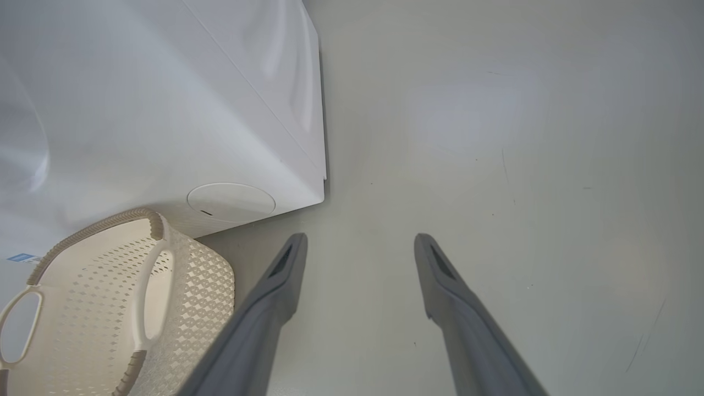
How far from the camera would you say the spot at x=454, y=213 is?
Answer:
Approximately 31.9 cm
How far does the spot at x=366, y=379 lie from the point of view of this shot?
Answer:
Approximately 28.2 cm
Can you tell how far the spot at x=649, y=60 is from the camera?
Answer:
Approximately 30.2 cm
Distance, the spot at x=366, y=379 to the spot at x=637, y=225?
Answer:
Approximately 30.7 cm
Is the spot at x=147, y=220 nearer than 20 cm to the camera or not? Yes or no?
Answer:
No
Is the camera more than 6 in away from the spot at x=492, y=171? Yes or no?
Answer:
Yes
